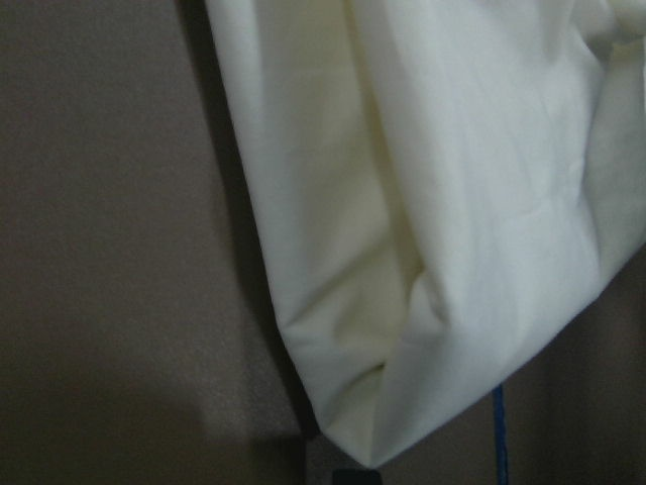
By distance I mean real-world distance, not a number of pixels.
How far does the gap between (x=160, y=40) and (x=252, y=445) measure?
116mm

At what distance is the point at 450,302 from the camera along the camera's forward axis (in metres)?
0.118

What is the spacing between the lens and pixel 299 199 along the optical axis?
14.5cm

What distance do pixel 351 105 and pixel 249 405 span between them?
97mm

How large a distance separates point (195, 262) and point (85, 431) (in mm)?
48

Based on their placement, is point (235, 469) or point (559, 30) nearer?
point (235, 469)

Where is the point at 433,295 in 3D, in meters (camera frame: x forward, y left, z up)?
(0.120, -0.028, -0.013)

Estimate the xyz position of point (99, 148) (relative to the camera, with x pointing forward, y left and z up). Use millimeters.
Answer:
(111, 53, 23)

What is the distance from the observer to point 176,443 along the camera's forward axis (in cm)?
12.6

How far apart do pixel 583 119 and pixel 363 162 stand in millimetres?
194

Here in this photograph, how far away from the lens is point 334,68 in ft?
0.487

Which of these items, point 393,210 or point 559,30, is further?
point 559,30

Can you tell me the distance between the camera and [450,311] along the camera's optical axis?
0.389 ft

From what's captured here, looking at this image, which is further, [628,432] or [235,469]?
[628,432]

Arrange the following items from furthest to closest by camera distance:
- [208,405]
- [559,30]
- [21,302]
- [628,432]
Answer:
[628,432] → [559,30] → [208,405] → [21,302]

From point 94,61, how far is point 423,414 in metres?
0.127

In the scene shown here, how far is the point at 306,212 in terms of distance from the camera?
14.5 centimetres

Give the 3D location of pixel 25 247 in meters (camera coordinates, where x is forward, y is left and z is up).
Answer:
(0.102, 0.065, 0.000)

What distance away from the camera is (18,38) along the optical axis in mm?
100

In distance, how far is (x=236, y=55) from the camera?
13.3 cm

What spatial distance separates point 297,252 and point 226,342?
0.111 feet

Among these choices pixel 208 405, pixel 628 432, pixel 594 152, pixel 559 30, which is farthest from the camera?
pixel 628 432

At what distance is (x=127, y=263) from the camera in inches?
4.55
